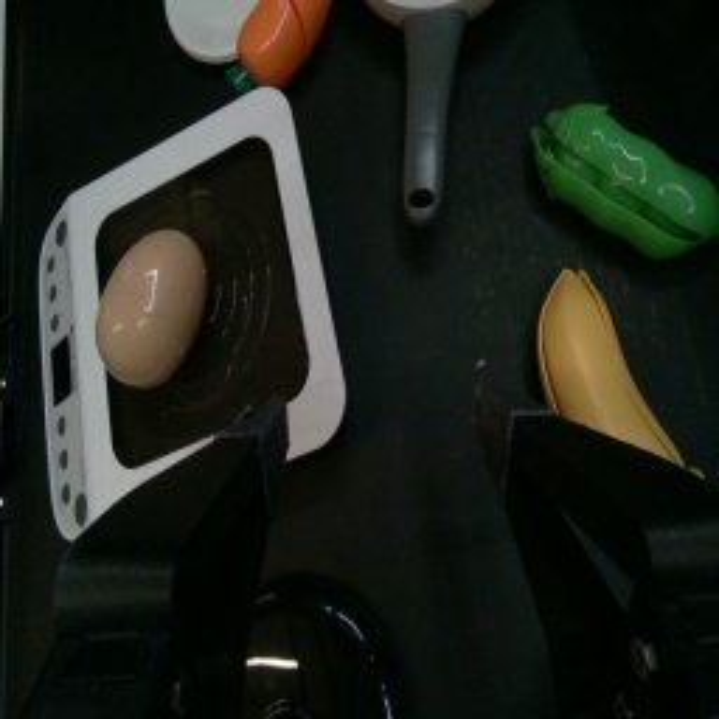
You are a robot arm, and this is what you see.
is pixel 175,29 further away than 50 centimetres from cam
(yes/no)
No

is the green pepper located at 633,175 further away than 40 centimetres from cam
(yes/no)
No

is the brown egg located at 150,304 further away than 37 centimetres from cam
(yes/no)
No

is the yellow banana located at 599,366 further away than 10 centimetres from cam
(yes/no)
Yes

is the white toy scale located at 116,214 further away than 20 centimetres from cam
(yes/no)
Yes

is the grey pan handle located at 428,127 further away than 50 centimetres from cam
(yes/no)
No

